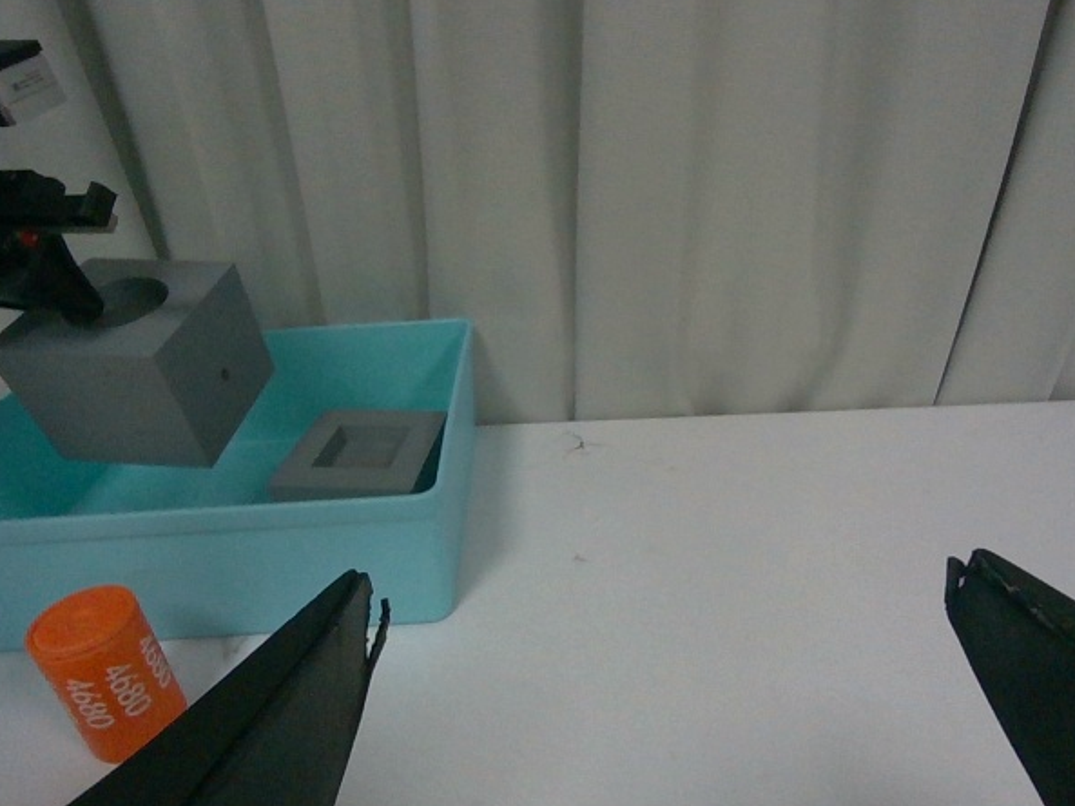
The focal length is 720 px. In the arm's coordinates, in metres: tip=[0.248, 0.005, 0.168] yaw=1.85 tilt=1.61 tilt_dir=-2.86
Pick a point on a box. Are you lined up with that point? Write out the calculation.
Box: at (218, 558)
Going straight down, the gripper lands: below the picture
Gap right in the picture ≈ -0.210 m
Gap up in the picture ≈ 0.230 m
Picture right, in the arm's axes = (cos(yaw), sin(yaw)) = (cos(1.85), sin(1.85)) = (-0.276, 0.961)
Picture up, in the arm's axes = (-sin(yaw), cos(yaw)) = (-0.961, -0.276)
Move = gap right × picture right + gap up × picture up = -0.210 × (-0.276, 0.961) + 0.230 × (-0.961, -0.276) = (-0.163, -0.265) m
Goal = tip + move = (0.248, 0.005) + (-0.163, -0.265) = (0.085, -0.260) m
Length of the move = √((-0.163)² + (-0.265)²) = 0.311 m
Lined up (within 0.02 m)? 0.311 ≥ 0.02, so no
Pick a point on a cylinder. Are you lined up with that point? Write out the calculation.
Cylinder: at (93, 645)
Going straight down, the gripper lands: below the picture
Gap right in the picture ≈ -0.233 m
Gap up in the picture ≈ 0.158 m
Picture right, in the arm's axes = (cos(yaw), sin(yaw)) = (cos(1.85), sin(1.85)) = (-0.276, 0.961)
Picture up, in the arm's axes = (-sin(yaw), cos(yaw)) = (-0.961, -0.276)
Move = gap right × picture right + gap up × picture up = -0.233 × (-0.276, 0.961) + 0.158 × (-0.961, -0.276) = (-0.088, -0.268) m
Goal = tip + move = (0.248, 0.005) + (-0.088, -0.268) = (0.160, -0.263) m
Length of the move = √((-0.088)² + (-0.268)²) = 0.282 m
Lined up (within 0.02 m)? 0.282 ≥ 0.02, so no
